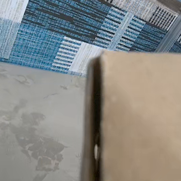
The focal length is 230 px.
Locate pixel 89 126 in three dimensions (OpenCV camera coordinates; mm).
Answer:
(0, 11, 78)

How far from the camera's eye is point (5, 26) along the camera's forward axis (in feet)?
1.983

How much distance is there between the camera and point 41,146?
18.79 inches

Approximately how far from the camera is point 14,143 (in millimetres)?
449

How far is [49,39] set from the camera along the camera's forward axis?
68.7 centimetres

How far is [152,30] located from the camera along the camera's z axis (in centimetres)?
85.4

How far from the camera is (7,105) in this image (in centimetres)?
51.5

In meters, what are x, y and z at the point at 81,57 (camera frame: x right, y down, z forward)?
(-0.035, -0.111, 0.784)

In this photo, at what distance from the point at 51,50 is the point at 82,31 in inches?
4.51

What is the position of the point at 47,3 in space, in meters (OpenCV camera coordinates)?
(-0.120, -0.227, 0.615)

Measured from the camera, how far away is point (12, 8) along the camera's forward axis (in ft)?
1.916

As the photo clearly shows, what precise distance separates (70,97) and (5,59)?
0.713 feet

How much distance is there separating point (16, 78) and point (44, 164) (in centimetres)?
24.6

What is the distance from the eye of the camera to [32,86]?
61.0 centimetres

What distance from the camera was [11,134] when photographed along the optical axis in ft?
1.511

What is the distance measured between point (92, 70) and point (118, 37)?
2.463ft
